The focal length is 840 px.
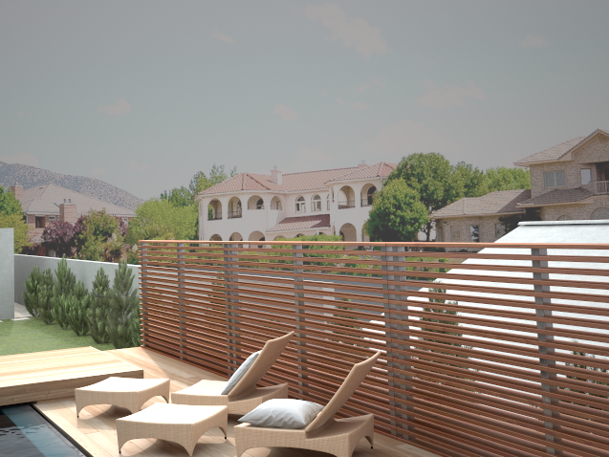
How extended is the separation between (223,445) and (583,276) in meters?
8.78

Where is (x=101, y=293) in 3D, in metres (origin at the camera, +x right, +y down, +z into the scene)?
(-4.64, 1.46, 19.50)

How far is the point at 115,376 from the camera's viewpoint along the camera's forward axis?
34.1 ft

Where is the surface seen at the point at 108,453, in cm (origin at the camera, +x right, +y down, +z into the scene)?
(-174, 198, 773)

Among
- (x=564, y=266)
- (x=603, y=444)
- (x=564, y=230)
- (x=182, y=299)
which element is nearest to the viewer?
(x=603, y=444)

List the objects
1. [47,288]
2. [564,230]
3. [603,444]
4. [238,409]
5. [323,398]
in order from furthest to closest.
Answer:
[47,288], [564,230], [323,398], [238,409], [603,444]

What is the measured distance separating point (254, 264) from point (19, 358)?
3.97 metres

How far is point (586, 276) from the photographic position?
1462 cm

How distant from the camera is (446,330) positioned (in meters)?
7.11

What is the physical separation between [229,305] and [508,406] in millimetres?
5198

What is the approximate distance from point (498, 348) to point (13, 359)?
24.7 ft

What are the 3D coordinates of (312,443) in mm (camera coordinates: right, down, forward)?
(55, 1704, 7051)

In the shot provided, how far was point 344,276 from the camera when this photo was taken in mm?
8587

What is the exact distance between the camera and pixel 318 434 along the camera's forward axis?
23.8 feet

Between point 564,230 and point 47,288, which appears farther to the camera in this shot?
point 47,288

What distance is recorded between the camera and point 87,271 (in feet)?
74.0

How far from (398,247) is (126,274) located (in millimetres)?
12783

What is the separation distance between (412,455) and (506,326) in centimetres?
155

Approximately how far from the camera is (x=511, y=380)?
21.8 ft

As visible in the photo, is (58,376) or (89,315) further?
(89,315)

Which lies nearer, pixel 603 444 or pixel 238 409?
pixel 603 444

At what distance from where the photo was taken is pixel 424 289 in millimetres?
17263

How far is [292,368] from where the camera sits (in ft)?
31.3
